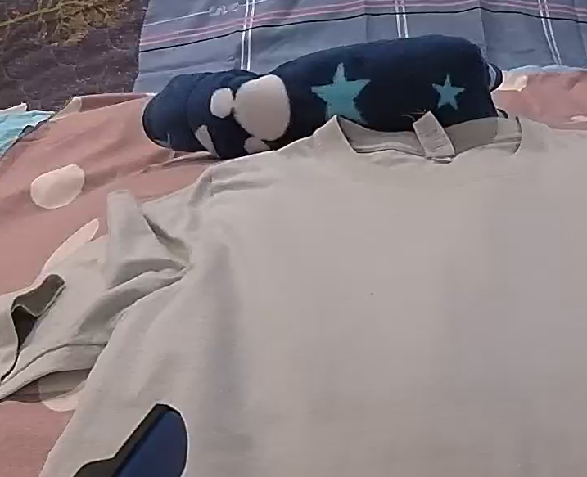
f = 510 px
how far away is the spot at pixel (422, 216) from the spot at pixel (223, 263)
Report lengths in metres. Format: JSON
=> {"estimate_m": 0.130}
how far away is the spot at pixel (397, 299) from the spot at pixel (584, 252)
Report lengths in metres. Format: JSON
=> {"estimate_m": 0.115}
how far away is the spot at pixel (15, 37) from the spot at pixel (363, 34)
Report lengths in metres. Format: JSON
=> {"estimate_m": 0.836}
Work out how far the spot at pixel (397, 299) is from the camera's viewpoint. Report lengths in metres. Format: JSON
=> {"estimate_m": 0.255}
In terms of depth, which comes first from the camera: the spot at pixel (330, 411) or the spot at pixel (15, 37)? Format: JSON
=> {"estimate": "spot at pixel (330, 411)"}
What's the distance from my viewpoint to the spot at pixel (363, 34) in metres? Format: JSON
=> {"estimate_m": 0.920}
